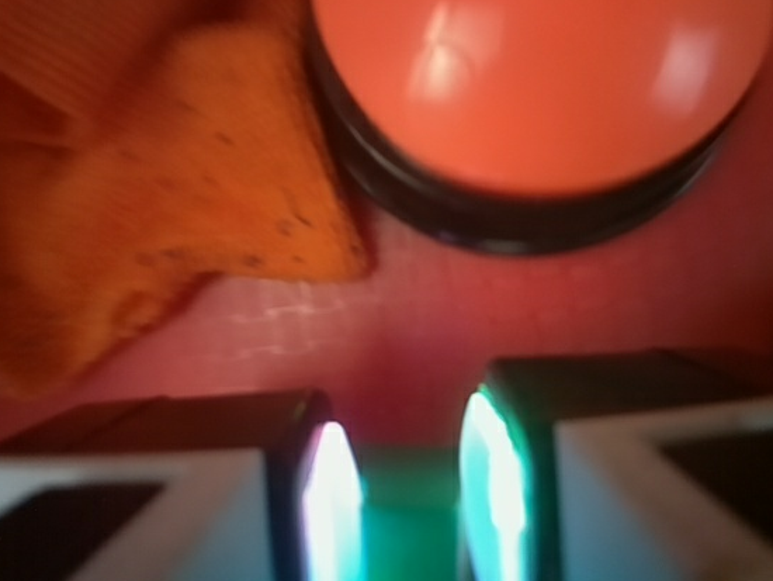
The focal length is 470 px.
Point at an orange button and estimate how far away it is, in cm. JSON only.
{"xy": [544, 42], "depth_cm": 6.3}
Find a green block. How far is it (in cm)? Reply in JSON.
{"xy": [409, 528], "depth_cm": 9.4}
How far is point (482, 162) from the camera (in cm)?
6.7
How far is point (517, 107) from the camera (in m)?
0.065
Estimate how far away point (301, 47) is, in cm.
8.7
